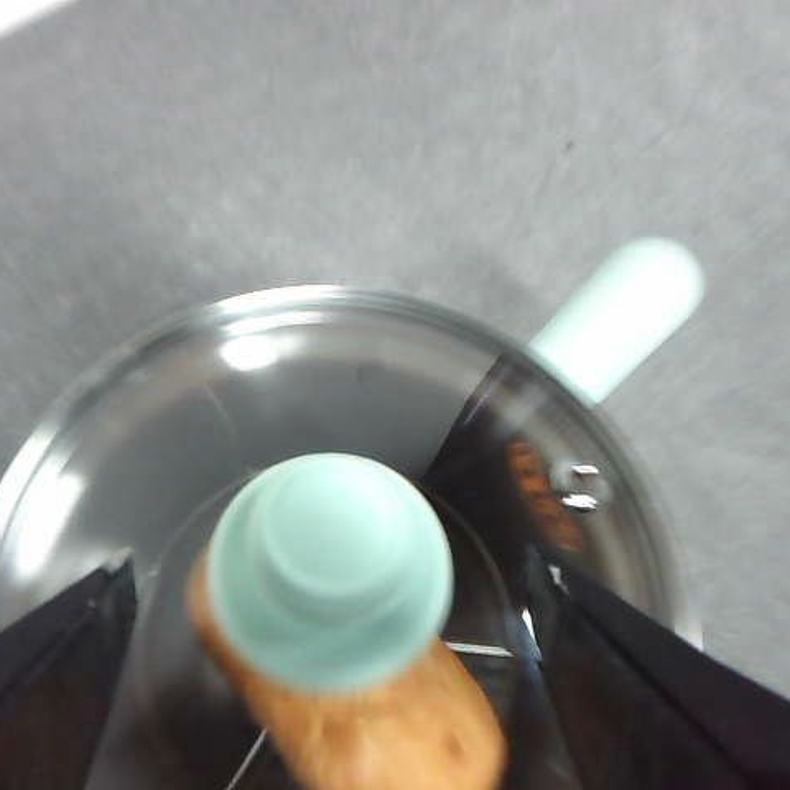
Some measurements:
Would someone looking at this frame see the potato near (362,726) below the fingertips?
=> yes
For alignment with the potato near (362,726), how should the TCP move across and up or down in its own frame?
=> right: 0.6 centimeters, then down: 5.5 centimeters
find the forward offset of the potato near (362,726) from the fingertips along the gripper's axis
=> ~2.3 centimeters
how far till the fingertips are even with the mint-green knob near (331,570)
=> ~0.5 centimeters
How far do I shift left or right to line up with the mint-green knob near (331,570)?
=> left: 0.1 centimeters
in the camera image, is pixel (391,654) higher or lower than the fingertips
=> lower
